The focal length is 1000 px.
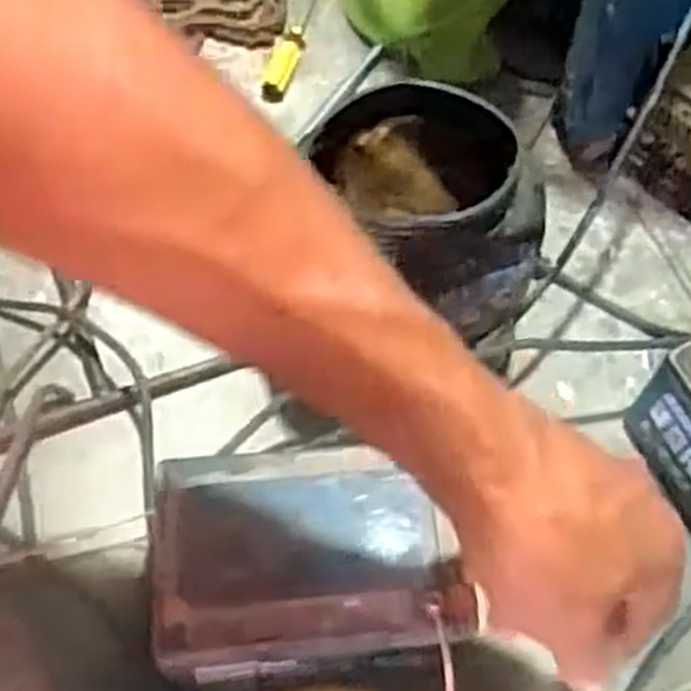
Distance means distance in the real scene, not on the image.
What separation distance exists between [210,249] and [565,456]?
0.147 m

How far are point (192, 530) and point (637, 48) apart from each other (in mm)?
418

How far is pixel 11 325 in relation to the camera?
0.661m

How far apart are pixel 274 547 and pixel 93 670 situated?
5.68 inches

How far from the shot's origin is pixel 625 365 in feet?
2.135

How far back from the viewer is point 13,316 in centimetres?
65.4

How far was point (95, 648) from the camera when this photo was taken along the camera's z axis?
55.9 cm

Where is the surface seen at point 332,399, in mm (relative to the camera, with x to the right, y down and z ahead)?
(-4, 17, 323)

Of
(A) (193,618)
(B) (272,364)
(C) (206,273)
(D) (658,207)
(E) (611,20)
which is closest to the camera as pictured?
(C) (206,273)

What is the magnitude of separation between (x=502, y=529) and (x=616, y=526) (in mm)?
43

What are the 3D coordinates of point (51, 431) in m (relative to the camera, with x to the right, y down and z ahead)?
(-0.178, 0.052, 0.616)

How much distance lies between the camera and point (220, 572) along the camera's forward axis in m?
0.480

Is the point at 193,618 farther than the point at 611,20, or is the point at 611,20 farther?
the point at 611,20

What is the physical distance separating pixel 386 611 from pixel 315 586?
0.118 ft

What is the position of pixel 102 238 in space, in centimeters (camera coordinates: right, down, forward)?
(-6.6, -2.9, 27.5)

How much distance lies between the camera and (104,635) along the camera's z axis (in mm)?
562

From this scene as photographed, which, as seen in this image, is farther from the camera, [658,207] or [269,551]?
[658,207]

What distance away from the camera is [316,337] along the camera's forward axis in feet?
0.986

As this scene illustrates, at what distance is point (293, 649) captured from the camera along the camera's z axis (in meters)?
0.473

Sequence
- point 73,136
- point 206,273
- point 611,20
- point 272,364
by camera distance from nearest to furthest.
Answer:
point 73,136
point 206,273
point 272,364
point 611,20

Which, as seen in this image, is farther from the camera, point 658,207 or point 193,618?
point 658,207

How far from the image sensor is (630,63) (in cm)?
65.1

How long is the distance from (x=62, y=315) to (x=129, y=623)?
19.4 centimetres
